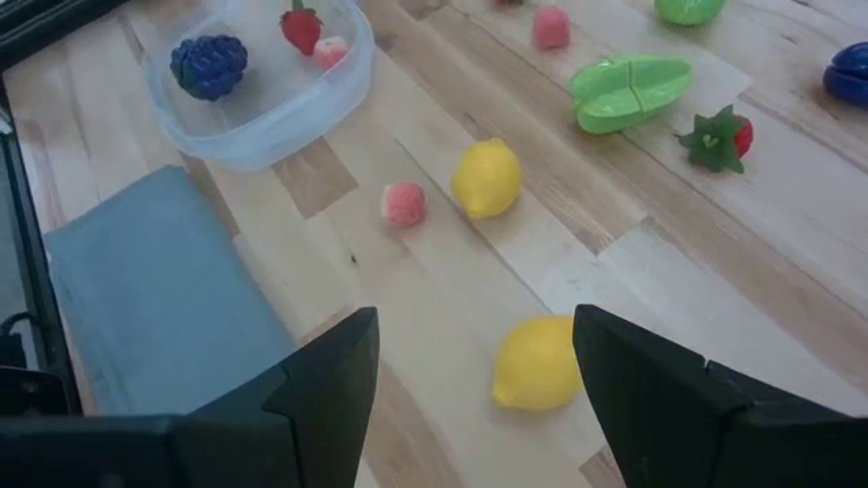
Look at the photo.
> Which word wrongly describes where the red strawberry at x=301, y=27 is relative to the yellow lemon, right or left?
Right
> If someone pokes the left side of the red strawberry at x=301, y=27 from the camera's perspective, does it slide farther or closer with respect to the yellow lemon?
Closer
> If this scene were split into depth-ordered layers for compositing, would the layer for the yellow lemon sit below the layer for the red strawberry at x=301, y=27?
No
